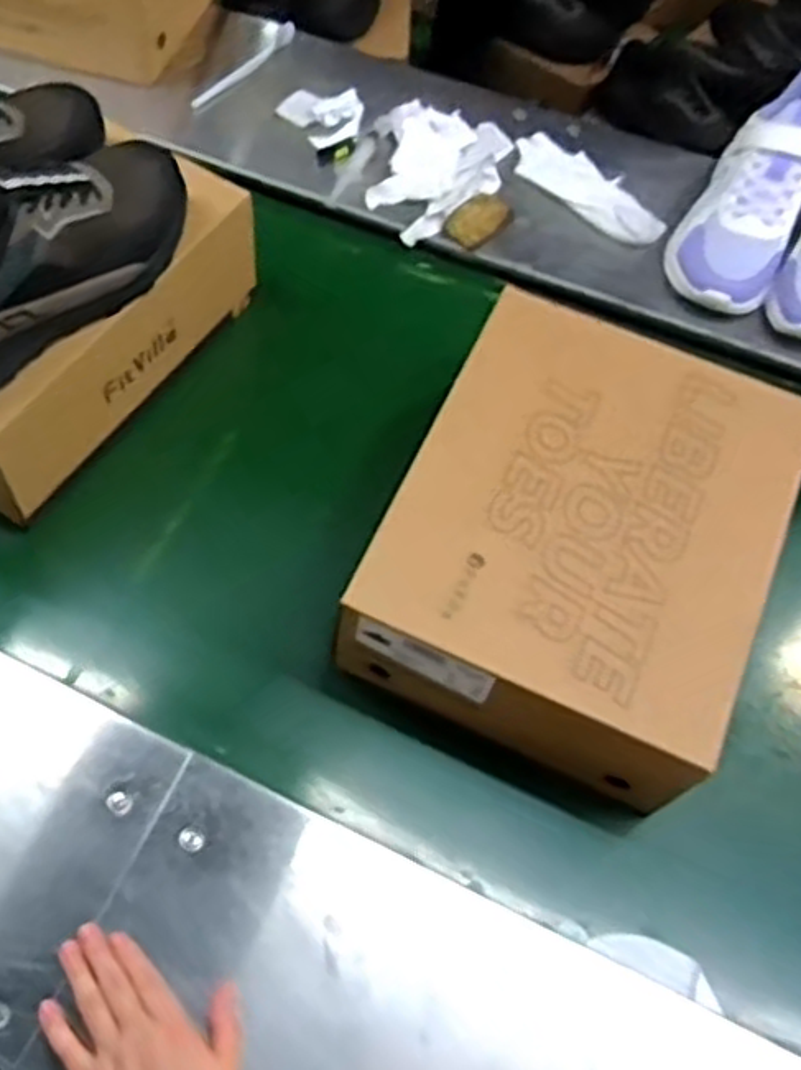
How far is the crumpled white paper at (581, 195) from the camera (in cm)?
100.1
